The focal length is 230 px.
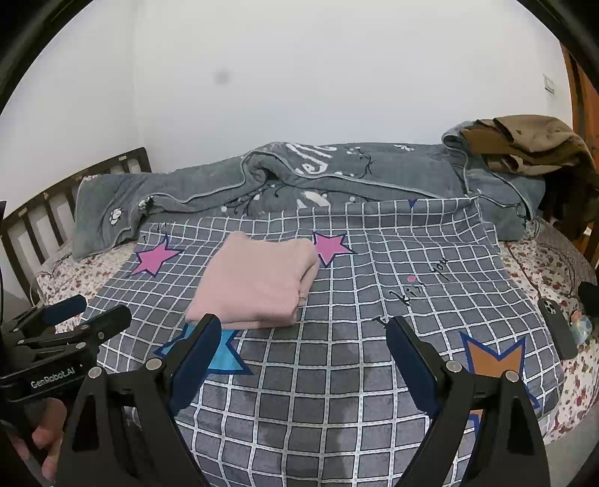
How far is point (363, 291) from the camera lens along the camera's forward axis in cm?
38.2

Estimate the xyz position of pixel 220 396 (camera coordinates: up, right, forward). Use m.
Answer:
(-0.185, -0.110, 0.248)

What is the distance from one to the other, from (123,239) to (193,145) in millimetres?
597

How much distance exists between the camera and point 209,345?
0.318 feet

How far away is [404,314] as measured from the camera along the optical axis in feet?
1.033

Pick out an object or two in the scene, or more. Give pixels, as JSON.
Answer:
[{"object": "dark phone", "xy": [558, 326]}]

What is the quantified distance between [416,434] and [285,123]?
1.047 metres

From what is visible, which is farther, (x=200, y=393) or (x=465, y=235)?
(x=465, y=235)

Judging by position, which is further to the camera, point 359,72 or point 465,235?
point 359,72

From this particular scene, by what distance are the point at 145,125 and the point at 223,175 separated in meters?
0.840

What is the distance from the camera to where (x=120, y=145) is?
0.835m

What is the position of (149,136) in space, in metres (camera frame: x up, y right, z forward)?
(0.674, -0.877, 0.961)

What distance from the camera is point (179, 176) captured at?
0.730m

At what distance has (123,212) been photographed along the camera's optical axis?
2.170 ft

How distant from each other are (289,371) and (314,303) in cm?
13.1

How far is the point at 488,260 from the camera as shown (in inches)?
15.78

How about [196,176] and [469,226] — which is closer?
[469,226]

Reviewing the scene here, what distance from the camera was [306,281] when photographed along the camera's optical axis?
1.324ft
